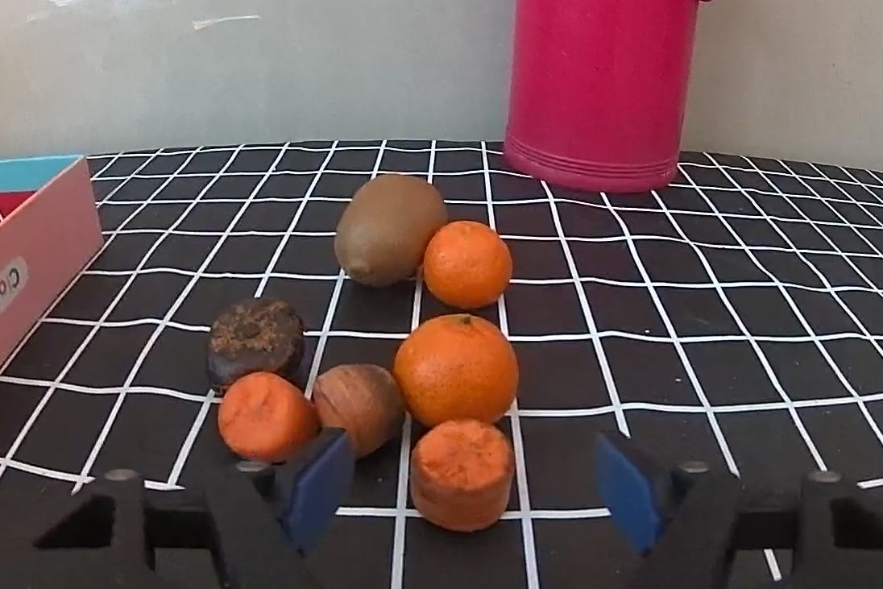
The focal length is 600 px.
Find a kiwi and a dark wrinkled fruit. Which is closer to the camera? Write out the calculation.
Kiwi: at (393, 214), depth ≈ 26.6 cm
Dark wrinkled fruit: at (254, 334), depth ≈ 20.9 cm
Depths: 20.9 < 26.6
Answer: dark wrinkled fruit
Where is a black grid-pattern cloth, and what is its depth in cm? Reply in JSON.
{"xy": [769, 320], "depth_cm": 27.3}
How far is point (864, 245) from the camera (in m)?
0.36
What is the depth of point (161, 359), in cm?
22.8
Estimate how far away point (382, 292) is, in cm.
28.1
